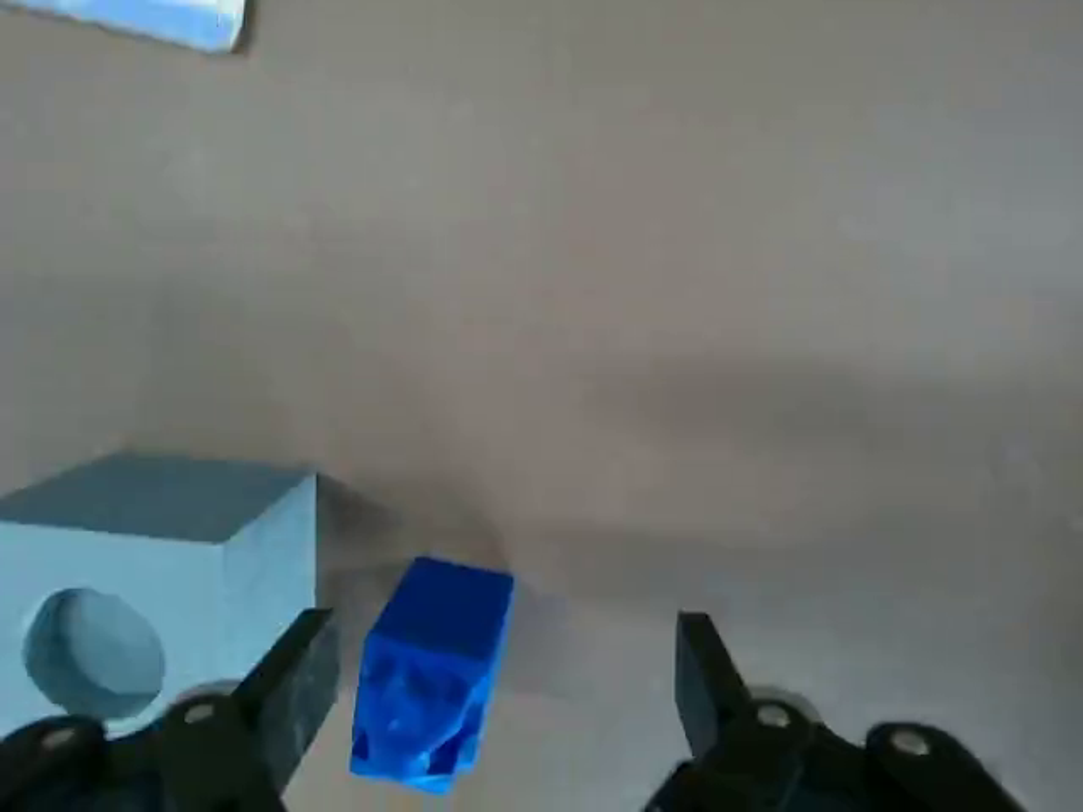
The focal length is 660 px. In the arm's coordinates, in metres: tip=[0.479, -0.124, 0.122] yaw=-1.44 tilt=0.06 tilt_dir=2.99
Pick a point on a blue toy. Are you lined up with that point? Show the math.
Blue toy: pixel (434, 647)
Where the gripper would land: (535, 478)
Gap right in the picture ≈ -0.033 m
Gap up in the picture ≈ -0.042 m
Picture right, in the arm's axes = (cos(yaw), sin(yaw)) = (cos(-1.44), sin(-1.44)) = (0.130, -0.991)
Picture up, in the arm's axes = (-sin(yaw), cos(yaw)) = (0.991, 0.130)
Move = gap right · picture right + gap up · picture up = -0.033 · (0.130, -0.991) + (-0.042) · (0.991, 0.130) = (-0.046, 0.027) m
Goal = tip + move = (0.479, -0.124) + (-0.046, 0.027) = (0.433, -0.097) m
Length of the move = √((-0.046)² + 0.027²) = 0.053 m
Lined up (within 0.02 m)? 0.053 ≥ 0.02, so no
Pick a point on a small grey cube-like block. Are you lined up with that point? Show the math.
Small grey cube-like block: pixel (156, 570)
Where the gripper would land: (535, 478)
Gap right in the picture ≈ -0.120 m
Gap up in the picture ≈ -0.010 m
Picture right, in the arm's axes = (cos(yaw), sin(yaw)) = (cos(-1.44), sin(-1.44)) = (0.130, -0.991)
Picture up, in the arm's axes = (-sin(yaw), cos(yaw)) = (0.991, 0.130)
Move = gap right · picture right + gap up · picture up = -0.120 · (0.130, -0.991) + (-0.010) · (0.991, 0.130) = (-0.026, 0.118) m
Goal = tip + move = (0.479, -0.124) + (-0.026, 0.118) = (0.453, -0.006) m
Length of the move = √((-0.026)² + 0.118²) = 0.121 m
Lined up (within 0.02 m)? 0.121 ≥ 0.02, so no
